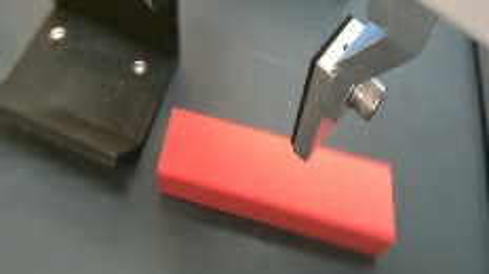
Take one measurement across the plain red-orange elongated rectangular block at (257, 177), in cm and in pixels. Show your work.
Actual size: about 14.9 cm
Edge pixels: (163, 153), (394, 213)
Apparent size = sqrt((394 - 163)^2 + (213 - 153)^2) = 239 px
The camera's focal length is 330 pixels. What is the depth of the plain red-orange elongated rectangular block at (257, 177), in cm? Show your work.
Distance = focal length * actual size / apparent size = 330 * 14.9 / 239 = 20.6 cm
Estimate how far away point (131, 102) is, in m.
0.25
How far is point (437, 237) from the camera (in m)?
0.23
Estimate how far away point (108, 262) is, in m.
0.21
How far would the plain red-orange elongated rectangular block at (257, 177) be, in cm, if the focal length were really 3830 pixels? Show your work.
Distance = focal length * actual size / apparent size = 3830 * 14.9 / 239 = 238.8 cm
